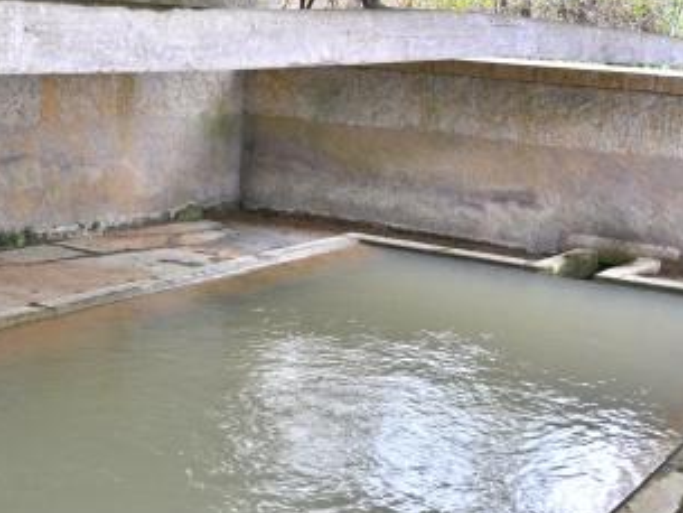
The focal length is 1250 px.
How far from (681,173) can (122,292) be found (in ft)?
13.9

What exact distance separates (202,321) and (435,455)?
7.20 ft

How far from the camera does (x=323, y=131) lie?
10.6m

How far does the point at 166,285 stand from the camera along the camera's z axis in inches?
306

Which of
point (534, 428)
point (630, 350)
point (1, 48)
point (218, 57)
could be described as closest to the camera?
point (1, 48)

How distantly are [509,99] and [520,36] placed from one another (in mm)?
2978

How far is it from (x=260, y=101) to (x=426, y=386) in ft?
17.0

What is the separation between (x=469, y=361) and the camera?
6726 mm

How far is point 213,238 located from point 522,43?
3.36 metres

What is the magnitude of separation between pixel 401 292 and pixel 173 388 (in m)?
2.68

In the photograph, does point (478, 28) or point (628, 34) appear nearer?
point (478, 28)

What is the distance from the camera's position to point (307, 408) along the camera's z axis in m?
5.74

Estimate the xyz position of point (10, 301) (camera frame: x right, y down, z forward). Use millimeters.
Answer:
(-1902, 254, 7012)

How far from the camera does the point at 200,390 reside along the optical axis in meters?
5.85

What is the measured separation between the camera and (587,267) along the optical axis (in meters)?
9.38

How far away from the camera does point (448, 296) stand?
323 inches

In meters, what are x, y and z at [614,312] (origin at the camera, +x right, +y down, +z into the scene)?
(1.69, 0.36, 8.03)

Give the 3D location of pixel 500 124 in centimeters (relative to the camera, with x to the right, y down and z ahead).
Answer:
(121, -101, 987)

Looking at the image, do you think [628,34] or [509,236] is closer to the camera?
[628,34]

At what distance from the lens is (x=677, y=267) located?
9.33 m

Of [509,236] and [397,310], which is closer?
[397,310]

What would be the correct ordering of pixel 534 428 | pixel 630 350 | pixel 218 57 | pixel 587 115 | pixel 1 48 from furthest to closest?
pixel 587 115 → pixel 630 350 → pixel 534 428 → pixel 218 57 → pixel 1 48

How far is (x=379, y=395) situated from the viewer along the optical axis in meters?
6.02
